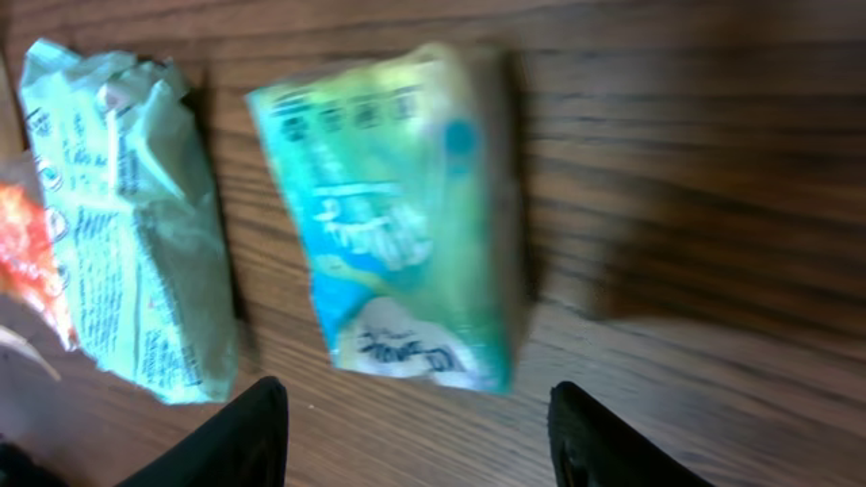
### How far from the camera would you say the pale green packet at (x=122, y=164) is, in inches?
5.0 inches

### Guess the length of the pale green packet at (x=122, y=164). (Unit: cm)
12.2 centimeters

